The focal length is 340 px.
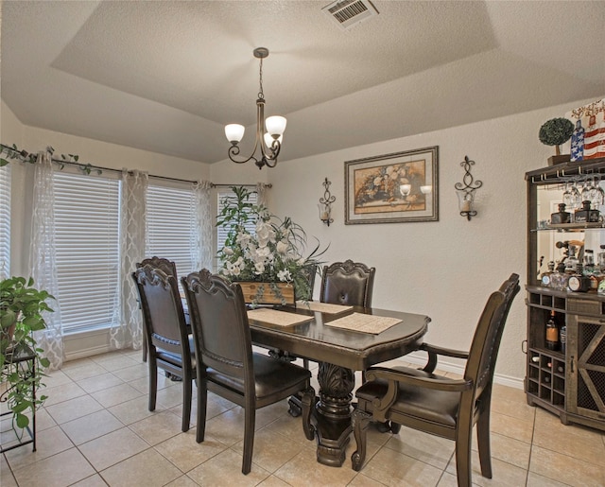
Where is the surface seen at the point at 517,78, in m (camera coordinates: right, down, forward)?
(1.68, -1.29, 2.68)

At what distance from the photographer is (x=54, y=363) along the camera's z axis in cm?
342

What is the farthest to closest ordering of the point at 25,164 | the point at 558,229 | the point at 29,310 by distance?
the point at 25,164, the point at 558,229, the point at 29,310

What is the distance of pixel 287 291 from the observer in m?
2.52

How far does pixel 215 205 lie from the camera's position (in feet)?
16.3

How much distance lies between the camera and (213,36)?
2.38 meters

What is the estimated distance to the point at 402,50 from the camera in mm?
2521

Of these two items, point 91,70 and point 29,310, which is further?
point 91,70

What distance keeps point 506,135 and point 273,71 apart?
216 centimetres

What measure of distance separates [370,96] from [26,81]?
2952mm

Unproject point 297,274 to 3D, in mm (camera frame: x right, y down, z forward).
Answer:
(-38, 231, 2541)

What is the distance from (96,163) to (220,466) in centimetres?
346

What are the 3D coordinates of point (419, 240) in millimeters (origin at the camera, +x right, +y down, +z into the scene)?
(1244, -30, 3658)

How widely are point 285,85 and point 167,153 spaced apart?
216 centimetres

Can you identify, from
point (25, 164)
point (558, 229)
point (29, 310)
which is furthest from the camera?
point (25, 164)

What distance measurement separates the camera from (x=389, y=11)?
2.12 meters

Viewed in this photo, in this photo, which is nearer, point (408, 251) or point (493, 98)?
point (493, 98)

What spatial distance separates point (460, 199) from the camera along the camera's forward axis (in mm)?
3369

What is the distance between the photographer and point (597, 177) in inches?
99.7

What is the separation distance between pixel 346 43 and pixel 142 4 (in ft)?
4.39

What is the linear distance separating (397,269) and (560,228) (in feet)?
5.01

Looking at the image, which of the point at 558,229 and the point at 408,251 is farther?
the point at 408,251

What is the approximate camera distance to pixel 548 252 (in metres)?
2.81
